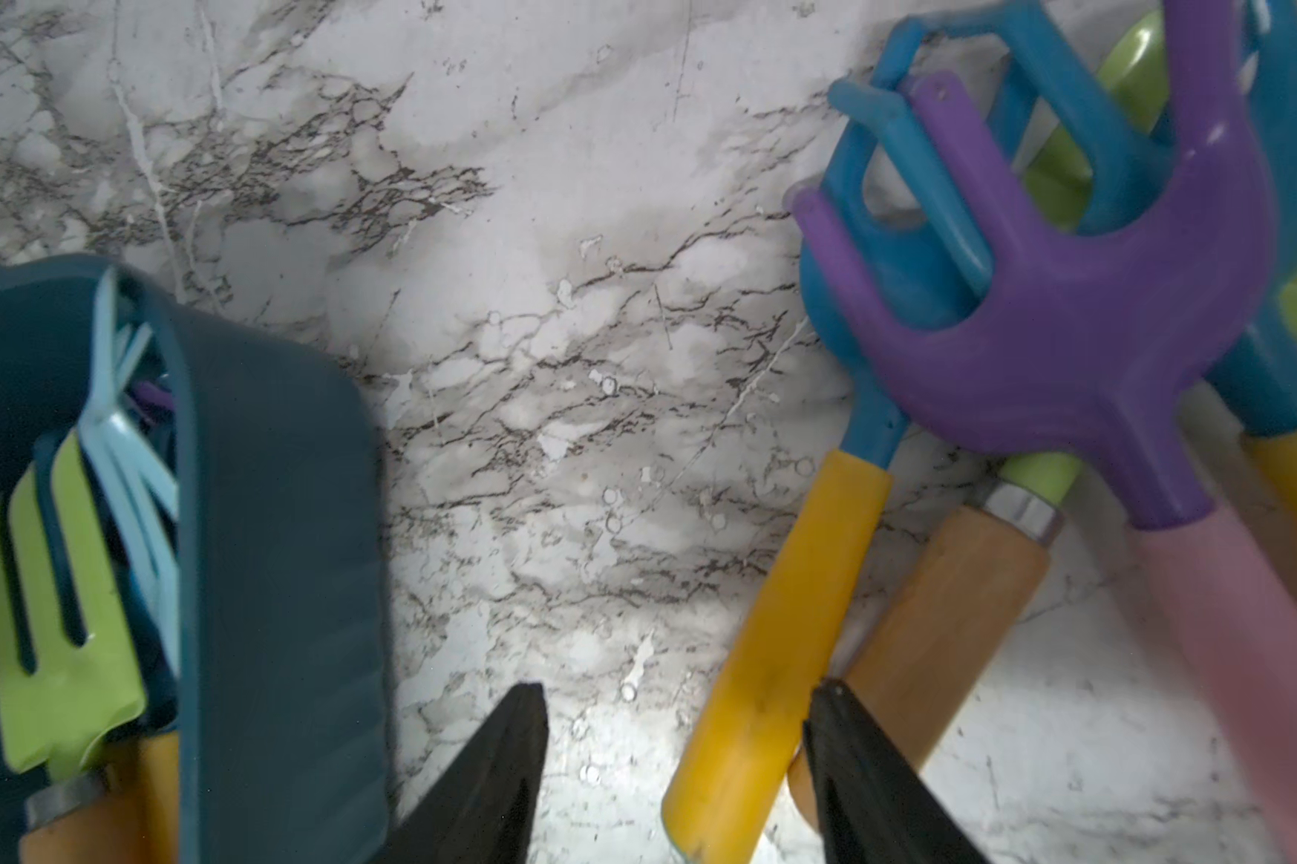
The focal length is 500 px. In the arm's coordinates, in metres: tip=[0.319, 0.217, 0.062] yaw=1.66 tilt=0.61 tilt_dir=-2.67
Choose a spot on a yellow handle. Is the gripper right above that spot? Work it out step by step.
Yellow handle: at (742, 747)
Where the gripper would land: (724, 634)
Offset right in the picture ≈ 0.008 m
Offset up in the picture ≈ -0.020 m
Picture right, in the arm's axes = (cos(yaw), sin(yaw)) = (cos(1.66), sin(1.66)) = (-0.089, 0.996)
Picture up, in the arm's axes = (-sin(yaw), cos(yaw)) = (-0.996, -0.089)
Move = offset right × picture right + offset up × picture up = 0.008 × (-0.089, 0.996) + (-0.020) × (-0.996, -0.089) = (0.019, 0.010) m
Goal = tip + move = (0.319, 0.217) + (0.019, 0.010) = (0.338, 0.227) m
Distance to move = √(0.019² + 0.010²) = 0.021 m
Lined up (within 0.02 m)? 0.021 ≥ 0.02, so no
